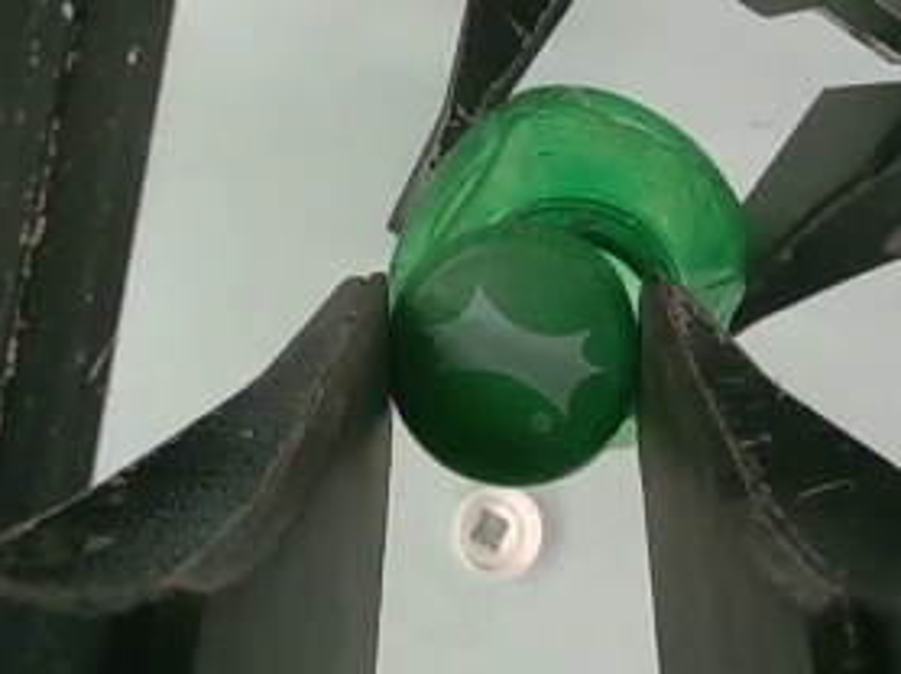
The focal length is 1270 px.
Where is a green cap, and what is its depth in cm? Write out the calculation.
Location: (516, 341)
Endpoints: (513, 225), (513, 484)
Size in the image = 484 - 225 = 259 px
Real size ≈ 2.9 cm
Distance = focal length · real size / size in the image = 1270 · 2.9 / 259 = 14.2 cm
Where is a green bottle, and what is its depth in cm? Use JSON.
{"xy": [572, 196], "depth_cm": 17.7}
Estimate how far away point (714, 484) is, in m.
0.090
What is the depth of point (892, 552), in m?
0.072
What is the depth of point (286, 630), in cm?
8.3
